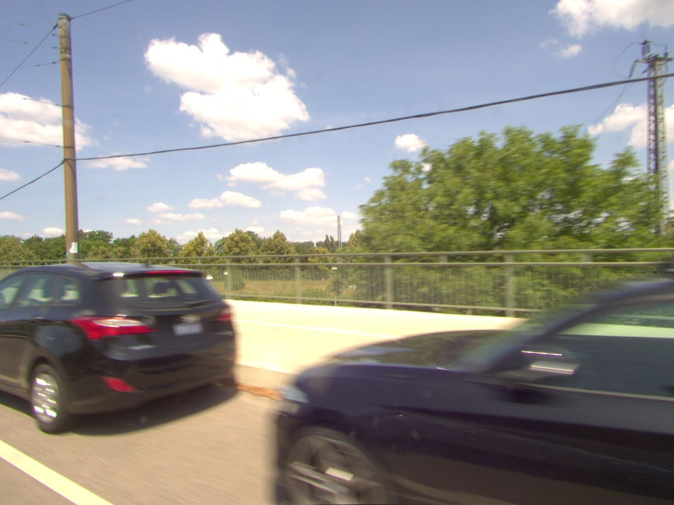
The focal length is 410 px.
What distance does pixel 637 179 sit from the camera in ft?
34.3

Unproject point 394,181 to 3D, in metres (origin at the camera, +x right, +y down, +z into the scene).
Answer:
(1.95, -2.29, 13.80)

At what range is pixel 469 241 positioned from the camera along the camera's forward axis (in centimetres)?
1028

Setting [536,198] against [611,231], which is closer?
[611,231]

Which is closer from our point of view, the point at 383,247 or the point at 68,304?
the point at 68,304

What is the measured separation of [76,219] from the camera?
1863 centimetres

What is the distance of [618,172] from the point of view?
1207 cm

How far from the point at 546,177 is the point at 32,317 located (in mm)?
10743

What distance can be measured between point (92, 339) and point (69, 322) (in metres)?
0.25

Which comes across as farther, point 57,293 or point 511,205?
point 511,205

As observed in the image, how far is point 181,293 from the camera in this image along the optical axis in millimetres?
5143

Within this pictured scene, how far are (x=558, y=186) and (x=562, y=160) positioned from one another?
78.2 inches

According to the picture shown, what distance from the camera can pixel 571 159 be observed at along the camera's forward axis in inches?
406

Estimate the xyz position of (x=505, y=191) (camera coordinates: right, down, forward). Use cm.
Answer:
(434, -150, 1049)

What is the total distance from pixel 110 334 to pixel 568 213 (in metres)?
12.2

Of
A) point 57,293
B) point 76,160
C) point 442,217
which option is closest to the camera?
point 57,293

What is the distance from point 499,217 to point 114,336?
9.59m

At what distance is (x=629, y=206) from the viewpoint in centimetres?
1198

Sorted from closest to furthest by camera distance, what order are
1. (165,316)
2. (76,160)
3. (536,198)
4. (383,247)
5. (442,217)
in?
1. (165,316)
2. (383,247)
3. (442,217)
4. (536,198)
5. (76,160)

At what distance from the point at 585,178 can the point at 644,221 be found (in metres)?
2.45

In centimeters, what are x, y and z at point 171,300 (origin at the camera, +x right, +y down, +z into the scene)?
(-179, 51, 459)

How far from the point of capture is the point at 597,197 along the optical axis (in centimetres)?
1002

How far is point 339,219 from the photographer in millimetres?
78115
